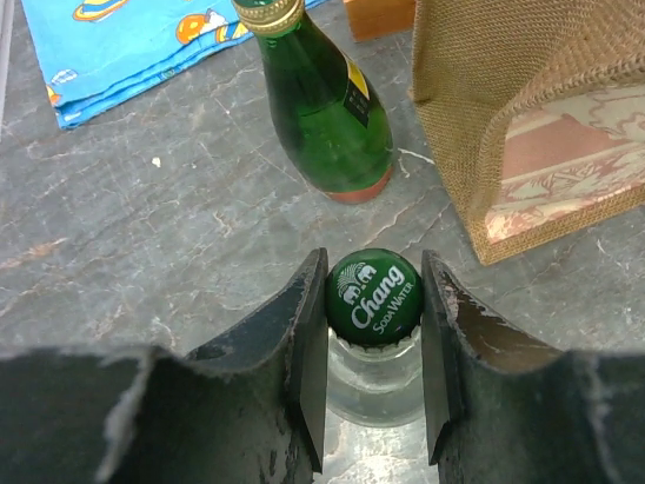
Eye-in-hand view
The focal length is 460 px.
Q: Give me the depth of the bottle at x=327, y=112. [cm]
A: The bottle at x=327, y=112 sits about 23.8cm away.
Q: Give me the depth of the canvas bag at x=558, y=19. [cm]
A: The canvas bag at x=558, y=19 sits about 19.2cm away.
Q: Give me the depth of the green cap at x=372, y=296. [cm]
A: The green cap at x=372, y=296 sits about 12.0cm away.
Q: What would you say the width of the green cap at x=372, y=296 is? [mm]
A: It measures about 22mm.
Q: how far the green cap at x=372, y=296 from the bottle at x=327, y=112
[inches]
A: Best guess: 5.5in.
